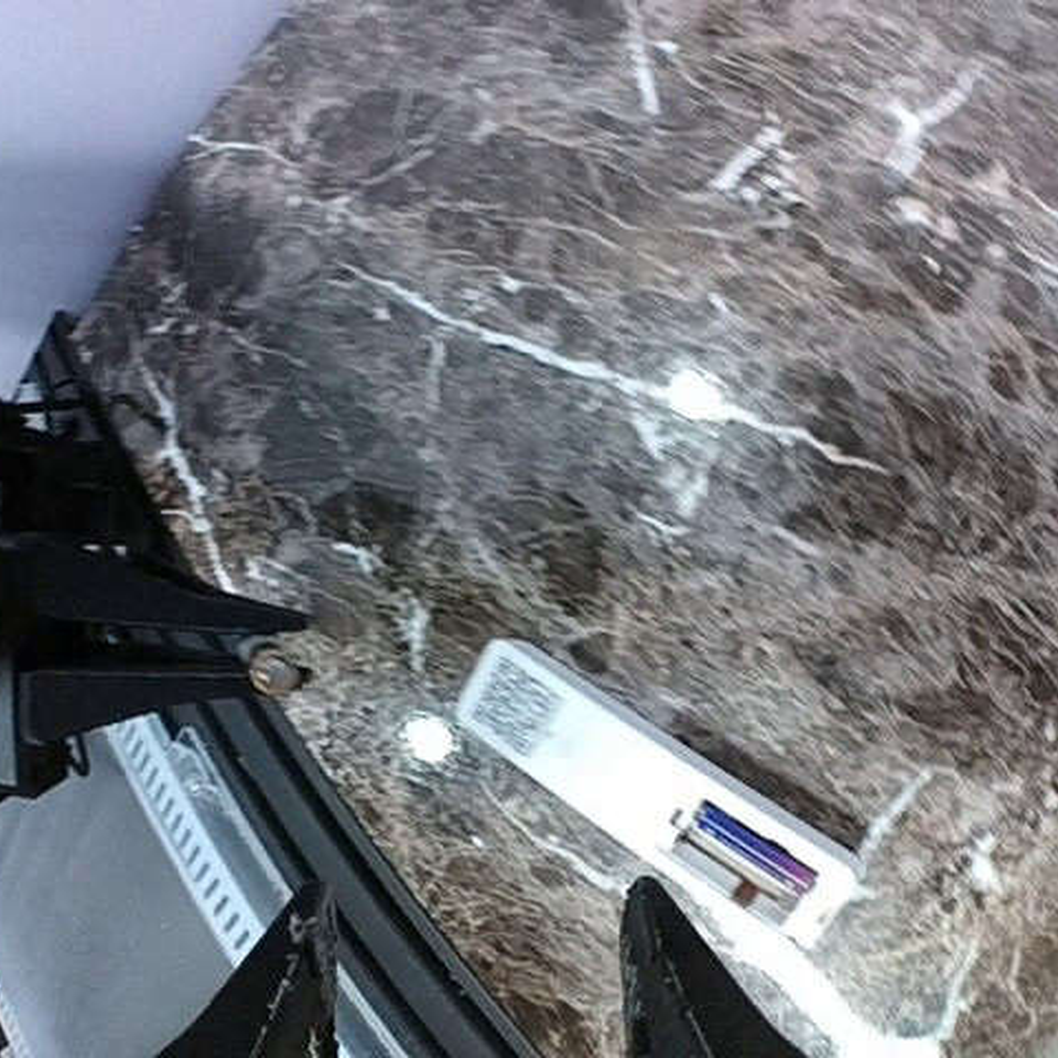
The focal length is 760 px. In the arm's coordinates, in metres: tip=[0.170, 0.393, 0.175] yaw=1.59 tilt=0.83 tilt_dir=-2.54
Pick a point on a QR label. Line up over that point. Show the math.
QR label: pixel (519, 706)
Going straight down, the gripper lands at: (724, 786)
Gap right in the image ~ -0.071 m
Gap up in the image ~ 0.026 m
Image right, in the arm's axes = (cos(yaw), sin(yaw)) = (cos(1.59), sin(1.59)) = (-0.019, 1.000)
Image up, in the arm's axes = (-sin(yaw), cos(yaw)) = (-1.000, -0.019)
Move = gap right * image right + gap up * image up = -0.071 * (-0.019, 1.000) + 0.026 * (-1.000, -0.019) = (-0.025, -0.071) m
Target = tip + move = (0.170, 0.393) + (-0.025, -0.071) = (0.145, 0.322) m
Length of the move = sqrt((-0.025)**2 + (-0.071)**2) = 0.075 m
Already lined up (within 0.02 m)? 0.075 >= 0.02, so no
